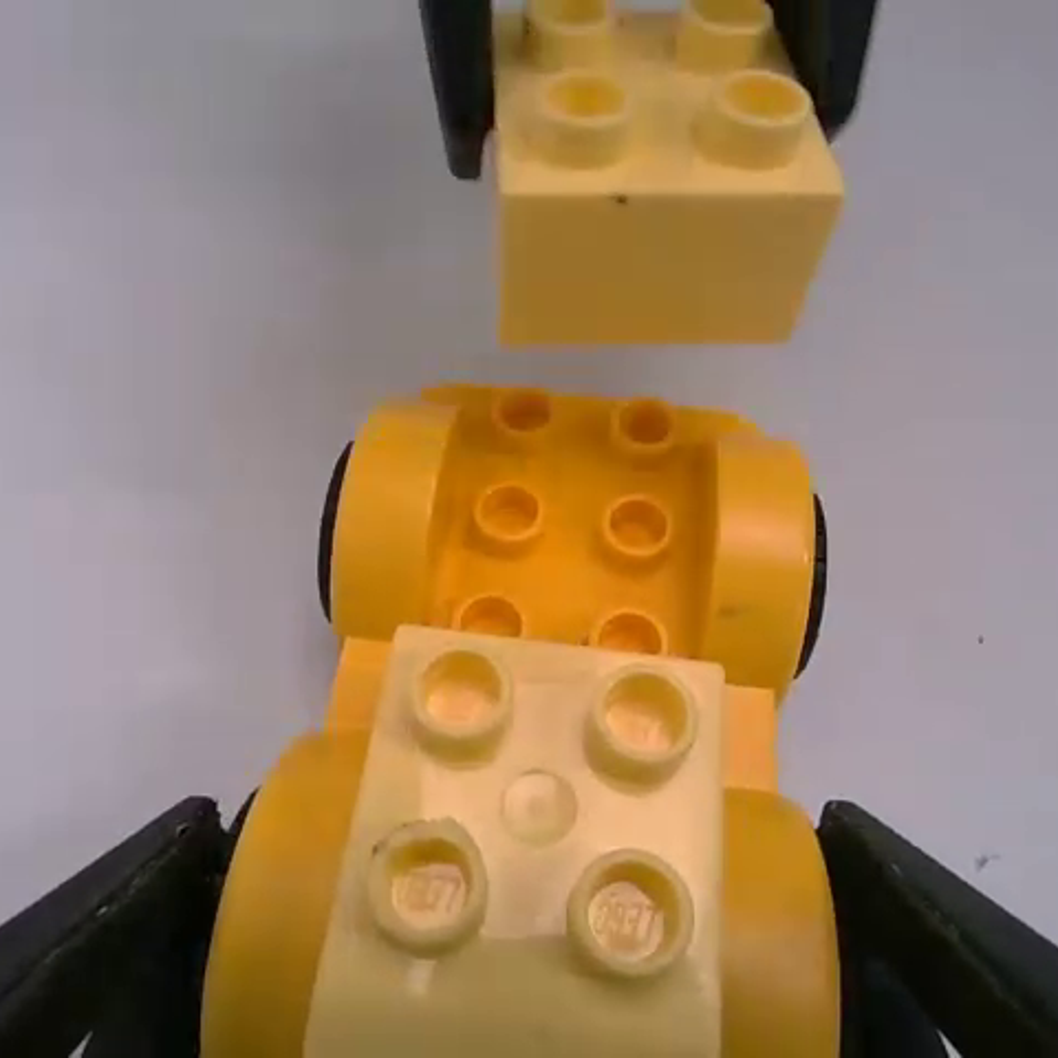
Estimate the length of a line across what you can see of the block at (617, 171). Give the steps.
Real size ≈ 3.2 cm
Endpoints: (497, 173), (839, 170)
Size in pixels = √((839 - 497)² + (173 - 170)²) = 342 px
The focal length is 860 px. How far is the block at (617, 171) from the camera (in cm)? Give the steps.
Distance from the camera = focal length × real size / size in pixels = 860 × 3.2 / 342 = 8.0 cm
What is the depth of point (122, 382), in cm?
15.1
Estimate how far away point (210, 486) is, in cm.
13.9
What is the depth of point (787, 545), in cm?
9.9
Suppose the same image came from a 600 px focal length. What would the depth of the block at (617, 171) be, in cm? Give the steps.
Distance from the camera = focal length × real size / size in pixels = 600 × 3.2 / 342 = 5.6 cm
